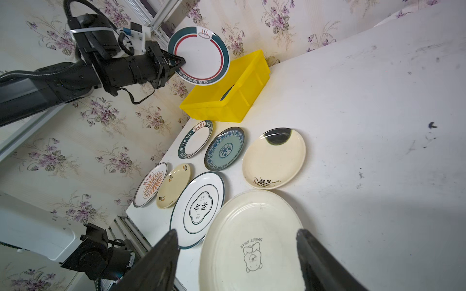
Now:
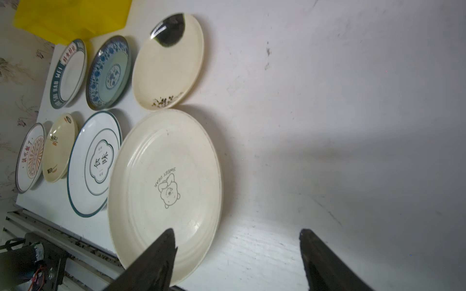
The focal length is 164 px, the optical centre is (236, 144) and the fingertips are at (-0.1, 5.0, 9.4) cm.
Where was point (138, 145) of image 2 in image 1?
[235, 208]
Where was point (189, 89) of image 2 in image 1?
[287, 181]
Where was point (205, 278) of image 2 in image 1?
out of view
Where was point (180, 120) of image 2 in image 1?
[276, 202]
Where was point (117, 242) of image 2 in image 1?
[201, 285]
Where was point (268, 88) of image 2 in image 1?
[359, 205]
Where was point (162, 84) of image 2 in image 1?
[263, 169]
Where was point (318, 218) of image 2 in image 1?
out of view
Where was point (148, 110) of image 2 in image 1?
[250, 185]
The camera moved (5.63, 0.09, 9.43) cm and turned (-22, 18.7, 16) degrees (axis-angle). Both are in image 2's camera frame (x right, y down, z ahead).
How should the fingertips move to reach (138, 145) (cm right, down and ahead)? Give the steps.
Same point in image 1: (235, 208)
Lens distortion: small
Corrected for the turn = (235, 208) rotated by (22, -18.7, -16) degrees = (190, 149)
Shift in x = 190 − 138 = 52 px
Pixels from centre = 190 − 236 = -46 px
Depth = (focal length × move right − pixels from centre × move ahead) ÷ shift = (164 × 5.63 − (-46) × 9.43) ÷ 52 = (923.32 − (-433.78)) ÷ 52 = 1357.1 ÷ 52 = 26.1 cm
Right of the camera = (x − centre x) × depth ÷ focal length = (138 − 236) × 26.1 ÷ 164 = -15.6 cm
Down from the camera = (y − centre y) × depth ÷ focal length = (145 − 144) × 26.1 ÷ 164 = 0.2 cm
From the fingertips = (right, down, depth) − fingertips = (-15.6, 0.2, 26.1) − (-0.1, 5.0, 9.4) = (-15.5, -4.8, 16.7) cm
If I closed now, would that point be between the fingertips? no
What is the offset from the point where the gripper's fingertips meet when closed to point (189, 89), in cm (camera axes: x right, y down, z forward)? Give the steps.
Same point in image 1: (287, 181)
Lens distortion: small
Corrected for the turn = (287, 181) rotated by (22, -18.7, -16) degrees = (231, 110)
Shift in x = 231 − 189 = 42 px
Pixels from centre = 231 − 236 = -5 px
Depth = (focal length × move right − pixels from centre × move ahead) ÷ shift = (164 × 5.63 − (-5) × 9.43) ÷ 42 = (923.32 − (-47.15)) ÷ 42 = 970.47 ÷ 42 = 23.1 cm
Right of the camera ≈ -6.6 cm
Down from the camera ≈ -7.3 cm
From the fingertips = (right, down, depth) − fingertips = (-6.6, -7.3, 23.1) − (-0.1, 5.0, 9.4) = (-6.5, -12.3, 13.7) cm
If I closed now, would that point be between the fingertips? no
